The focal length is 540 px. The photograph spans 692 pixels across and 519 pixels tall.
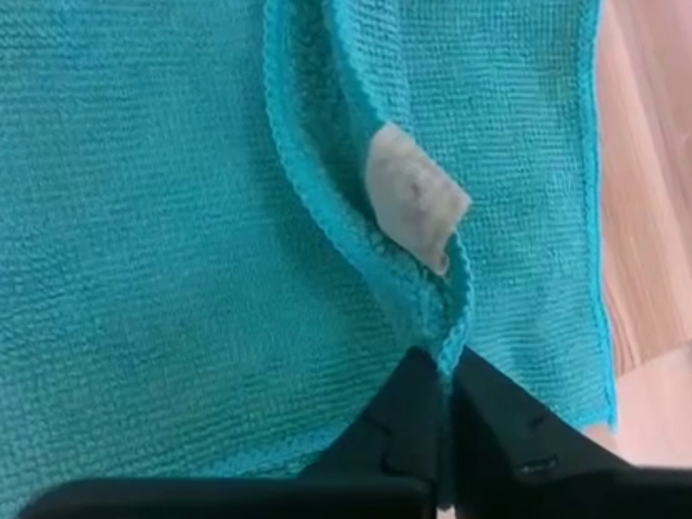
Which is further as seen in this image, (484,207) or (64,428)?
(484,207)

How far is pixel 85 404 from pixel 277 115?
0.073m

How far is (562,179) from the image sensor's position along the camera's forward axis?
143mm

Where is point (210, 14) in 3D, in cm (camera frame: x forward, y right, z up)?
(12.3, -3.0, 5.4)

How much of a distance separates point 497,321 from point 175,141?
0.286ft

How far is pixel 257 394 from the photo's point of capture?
121 millimetres

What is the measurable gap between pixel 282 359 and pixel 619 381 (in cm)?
10.1

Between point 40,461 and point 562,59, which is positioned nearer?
point 40,461

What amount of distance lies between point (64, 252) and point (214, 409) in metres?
0.045

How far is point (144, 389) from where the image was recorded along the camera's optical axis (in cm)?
11.5

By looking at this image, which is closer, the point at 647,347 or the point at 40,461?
the point at 40,461

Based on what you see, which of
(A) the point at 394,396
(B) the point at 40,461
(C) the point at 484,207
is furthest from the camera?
(C) the point at 484,207

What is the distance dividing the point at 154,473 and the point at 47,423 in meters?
0.023

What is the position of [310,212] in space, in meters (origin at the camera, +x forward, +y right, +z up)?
(0.126, -0.008, 0.011)

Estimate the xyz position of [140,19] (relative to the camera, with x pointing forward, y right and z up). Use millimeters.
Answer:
(119, -44, 51)

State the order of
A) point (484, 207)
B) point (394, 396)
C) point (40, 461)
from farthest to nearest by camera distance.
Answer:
1. point (484, 207)
2. point (40, 461)
3. point (394, 396)

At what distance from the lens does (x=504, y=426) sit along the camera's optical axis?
70mm

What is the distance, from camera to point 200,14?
0.402ft

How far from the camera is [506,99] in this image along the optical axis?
14.0cm

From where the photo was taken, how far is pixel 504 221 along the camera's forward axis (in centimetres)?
13.7

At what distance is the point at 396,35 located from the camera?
0.431 feet

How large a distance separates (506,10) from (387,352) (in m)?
0.094

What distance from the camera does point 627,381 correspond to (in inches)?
6.12
